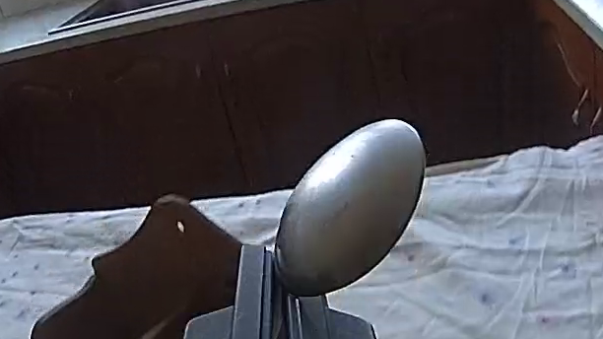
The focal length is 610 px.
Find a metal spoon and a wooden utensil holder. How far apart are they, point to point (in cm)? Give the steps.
Metal spoon: at (352, 207), depth ≈ 10.3 cm
Wooden utensil holder: at (149, 298), depth ≈ 31.8 cm
Offset across the image ≈ 11.9 cm
Depth offset = 31.8 - 10.3 = 21.5 cm
Straight-line distance = sqrt(offset across the image^2 + depth offset^2) = sqrt(11.9^2 + 21.5^2) = 24.6 cm
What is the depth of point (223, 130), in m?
1.449
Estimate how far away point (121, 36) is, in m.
1.392
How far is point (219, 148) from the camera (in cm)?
147.1
